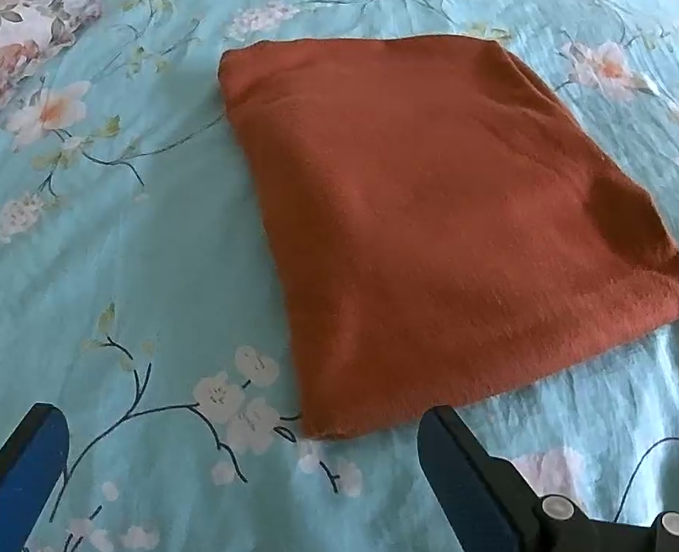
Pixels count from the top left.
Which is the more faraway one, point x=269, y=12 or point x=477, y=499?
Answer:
point x=269, y=12
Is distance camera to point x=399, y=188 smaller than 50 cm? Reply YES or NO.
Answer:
YES
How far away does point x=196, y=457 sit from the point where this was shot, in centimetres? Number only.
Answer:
19.7
